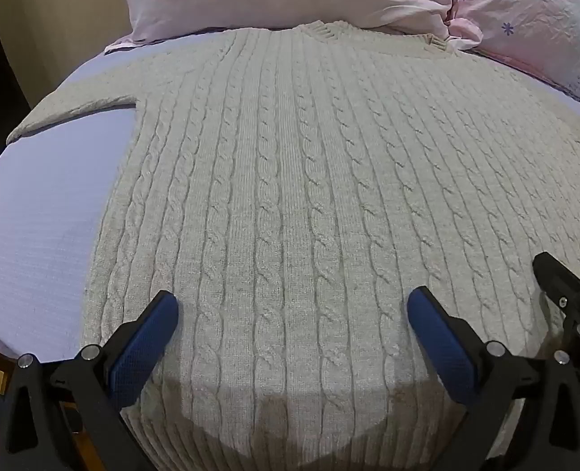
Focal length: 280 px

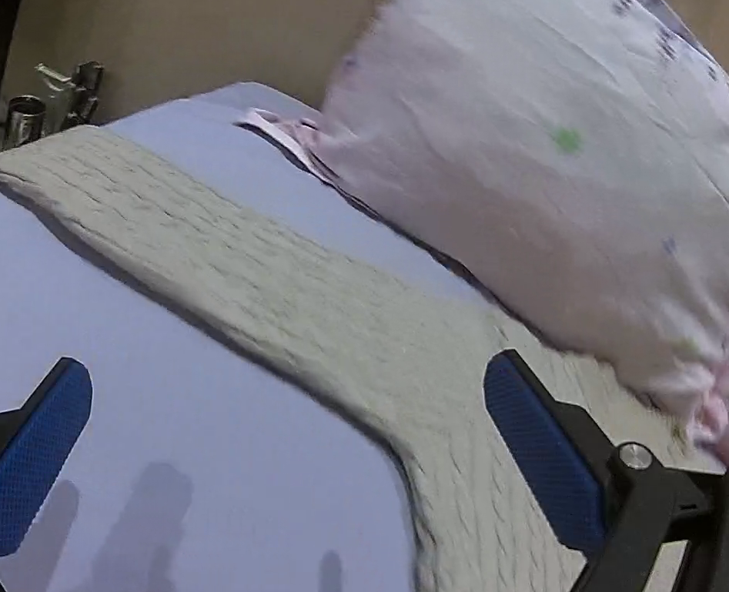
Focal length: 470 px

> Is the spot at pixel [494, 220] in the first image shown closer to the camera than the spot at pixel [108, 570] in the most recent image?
no
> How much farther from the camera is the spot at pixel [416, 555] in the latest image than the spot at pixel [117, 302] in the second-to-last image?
72 millimetres
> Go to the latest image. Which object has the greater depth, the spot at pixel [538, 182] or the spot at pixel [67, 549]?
the spot at pixel [538, 182]
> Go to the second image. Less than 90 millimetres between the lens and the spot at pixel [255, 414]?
no
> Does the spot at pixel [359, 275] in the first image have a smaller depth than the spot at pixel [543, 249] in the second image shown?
yes
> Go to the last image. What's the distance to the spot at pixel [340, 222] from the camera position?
332 millimetres
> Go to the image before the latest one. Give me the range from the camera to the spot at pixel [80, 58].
449 millimetres
